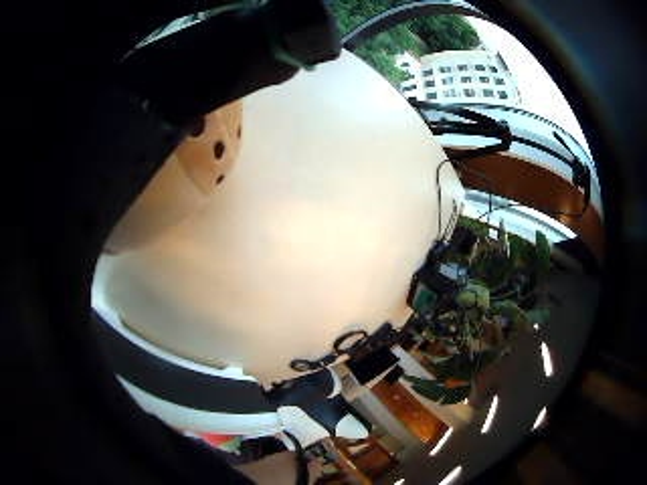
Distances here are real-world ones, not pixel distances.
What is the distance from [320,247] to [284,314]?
4.07 inches

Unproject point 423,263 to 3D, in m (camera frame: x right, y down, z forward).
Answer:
(0.226, 0.072, 0.323)

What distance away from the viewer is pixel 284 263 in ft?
0.53

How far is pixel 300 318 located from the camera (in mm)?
198

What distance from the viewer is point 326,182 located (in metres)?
0.16

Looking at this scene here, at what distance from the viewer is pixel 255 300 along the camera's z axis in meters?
0.16

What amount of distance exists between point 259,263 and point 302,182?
0.09 meters

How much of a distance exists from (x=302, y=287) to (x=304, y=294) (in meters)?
0.01

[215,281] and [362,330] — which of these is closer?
[215,281]

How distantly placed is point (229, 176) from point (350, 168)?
0.12 m

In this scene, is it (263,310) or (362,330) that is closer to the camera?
(263,310)

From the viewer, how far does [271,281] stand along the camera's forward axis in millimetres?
162

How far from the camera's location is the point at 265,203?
136 mm

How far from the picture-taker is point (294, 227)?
6.11 inches

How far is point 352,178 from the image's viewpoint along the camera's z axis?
16.9 cm

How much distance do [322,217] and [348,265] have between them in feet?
0.27

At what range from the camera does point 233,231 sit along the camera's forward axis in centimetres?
12.9

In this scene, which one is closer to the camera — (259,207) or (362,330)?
(259,207)

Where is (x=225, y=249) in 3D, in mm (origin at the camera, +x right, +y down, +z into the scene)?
(-99, 15, 130)

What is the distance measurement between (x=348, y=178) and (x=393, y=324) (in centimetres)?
40.4

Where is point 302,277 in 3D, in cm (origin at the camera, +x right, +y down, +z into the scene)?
(-3.1, 5.3, 17.8)
